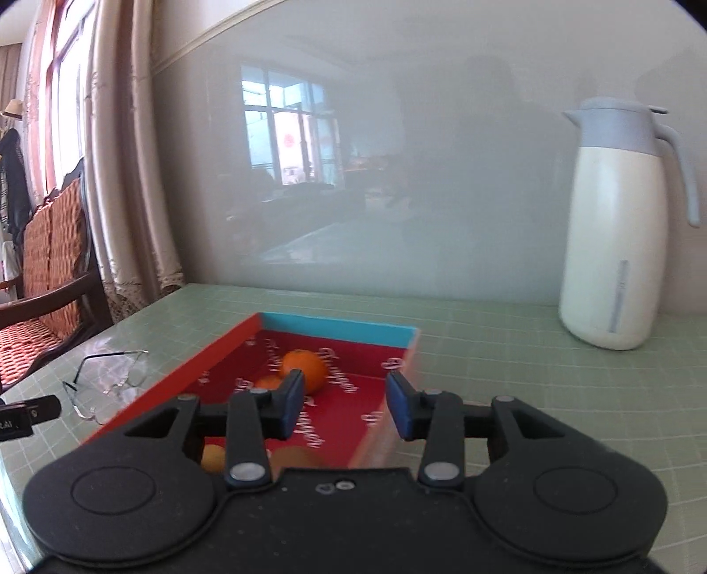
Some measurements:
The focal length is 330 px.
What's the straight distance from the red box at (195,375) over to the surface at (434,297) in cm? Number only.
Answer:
35.2
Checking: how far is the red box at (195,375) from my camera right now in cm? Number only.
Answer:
25.2
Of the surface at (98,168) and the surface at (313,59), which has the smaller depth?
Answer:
surface at (313,59)
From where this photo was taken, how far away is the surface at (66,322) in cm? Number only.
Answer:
75.7
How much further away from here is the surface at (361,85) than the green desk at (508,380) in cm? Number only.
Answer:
13.7
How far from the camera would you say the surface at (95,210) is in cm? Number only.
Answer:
55.2
